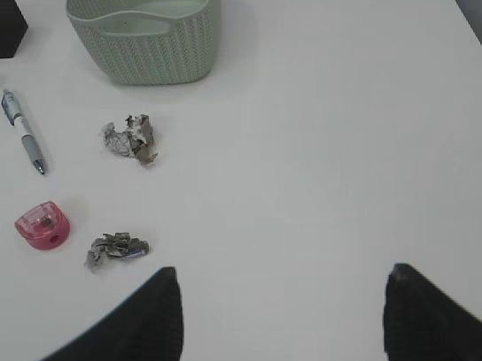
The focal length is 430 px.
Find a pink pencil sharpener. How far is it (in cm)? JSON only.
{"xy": [41, 225], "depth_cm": 37.4}
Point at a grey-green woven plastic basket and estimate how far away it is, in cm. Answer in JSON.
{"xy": [146, 36], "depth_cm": 43.9}
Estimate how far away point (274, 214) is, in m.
0.400
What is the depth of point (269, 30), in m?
0.574
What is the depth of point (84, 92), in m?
0.504
